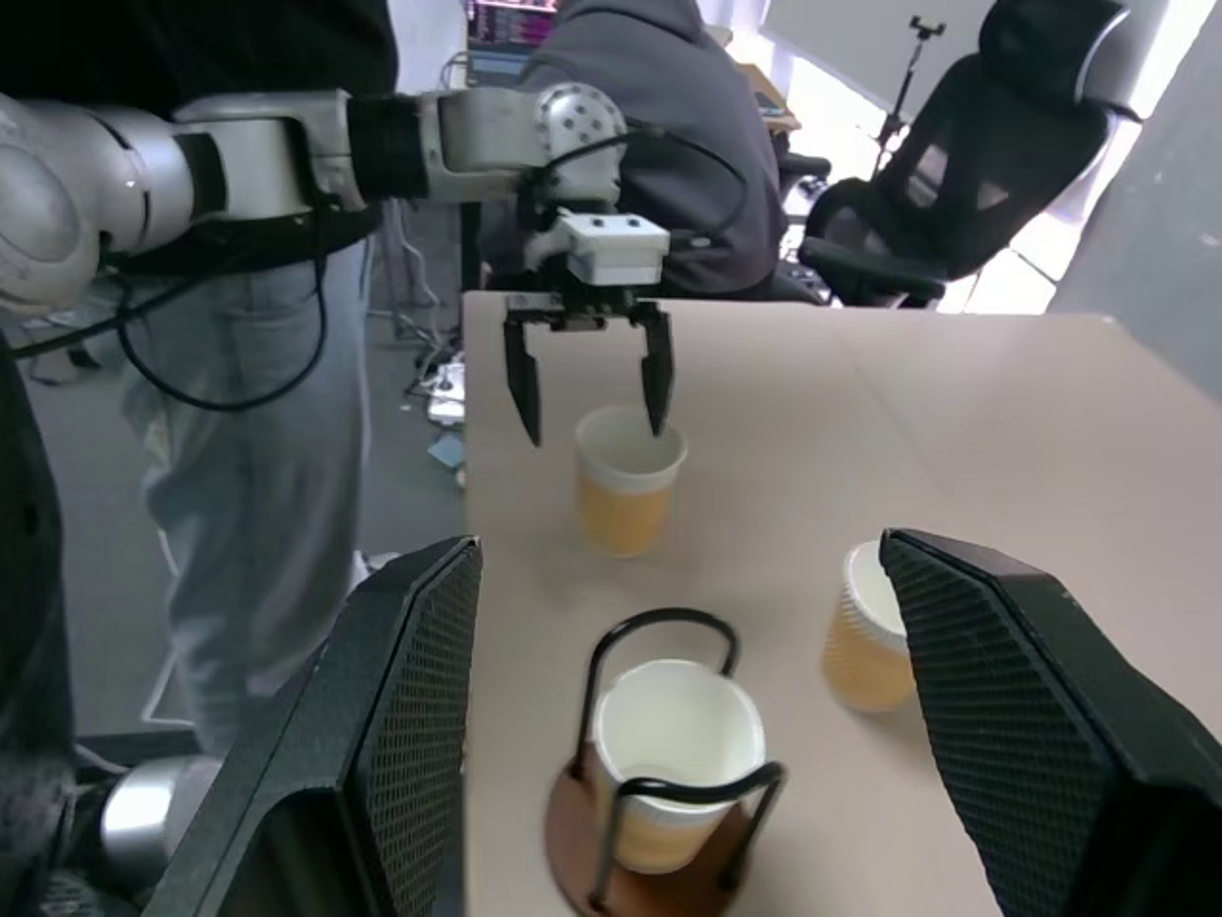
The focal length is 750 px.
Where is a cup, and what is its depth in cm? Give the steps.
Pixel: (634, 501)
Endpoints: (579, 482), (673, 482)
Size in pixels = 673 − 579 = 94 px
Actual size ≈ 6.0 cm
Distance from the camera = focal length × actual size / size in pixels = 750 × 6.0 / 94 = 47.9 cm
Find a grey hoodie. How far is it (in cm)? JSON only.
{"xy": [646, 52], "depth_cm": 99.4}
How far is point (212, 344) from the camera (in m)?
0.609
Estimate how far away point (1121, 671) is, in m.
0.068
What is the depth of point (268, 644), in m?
0.797
